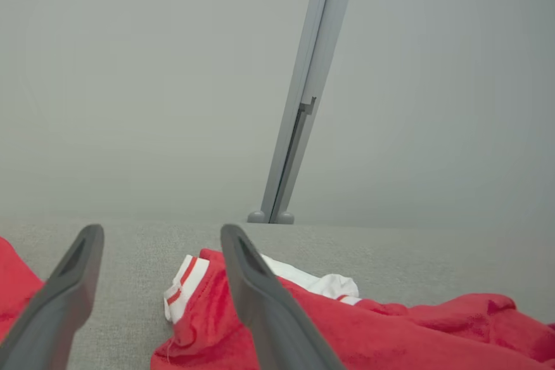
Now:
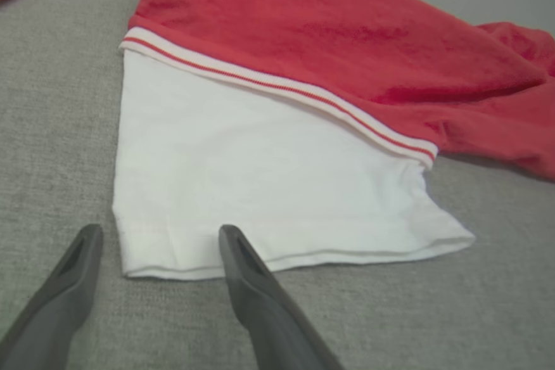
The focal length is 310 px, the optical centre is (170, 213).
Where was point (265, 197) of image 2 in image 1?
out of view
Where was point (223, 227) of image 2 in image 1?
out of view
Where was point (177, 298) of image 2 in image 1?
out of view
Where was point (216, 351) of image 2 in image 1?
out of view
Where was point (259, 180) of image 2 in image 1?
out of view
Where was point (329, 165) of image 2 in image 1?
out of view
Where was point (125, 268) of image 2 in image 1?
out of view
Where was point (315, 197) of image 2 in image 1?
out of view
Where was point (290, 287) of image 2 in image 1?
out of view
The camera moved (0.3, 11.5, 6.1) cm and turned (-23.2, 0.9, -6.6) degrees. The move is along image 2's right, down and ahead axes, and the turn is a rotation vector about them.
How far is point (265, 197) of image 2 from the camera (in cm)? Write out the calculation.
Same point in image 1: out of view, so can't triangulate
Depth ≈ 12.2 cm
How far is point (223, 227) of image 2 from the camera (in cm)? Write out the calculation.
Same point in image 1: out of view, so can't triangulate
Depth ≈ 9.9 cm
